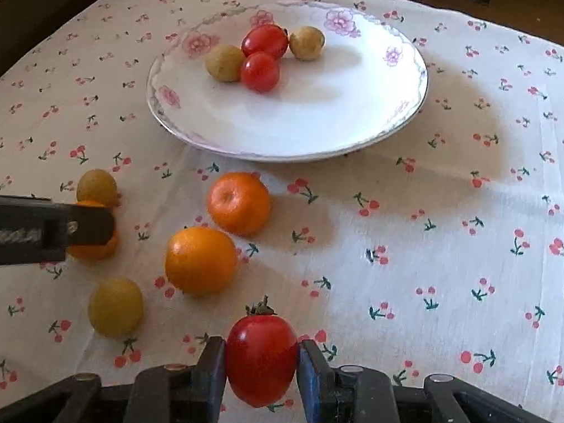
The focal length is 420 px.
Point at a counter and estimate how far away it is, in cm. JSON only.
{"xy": [506, 211], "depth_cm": 21.5}
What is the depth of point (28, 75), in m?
0.333
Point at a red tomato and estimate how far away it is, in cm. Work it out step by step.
Pixel: (261, 359)
Opposite edges: (233, 393), (288, 322)
Span in pixels = sqrt((288 - 233)**2 + (393 - 322)**2) = 90 px
Physical span ~ 3.1 cm
Depth = focal length * physical span / span in pixels = 420 * 3.1 / 90 = 14.5 cm
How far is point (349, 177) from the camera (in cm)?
23.6
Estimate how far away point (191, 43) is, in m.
0.283
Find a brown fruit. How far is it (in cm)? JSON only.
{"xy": [115, 308], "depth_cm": 19.2}
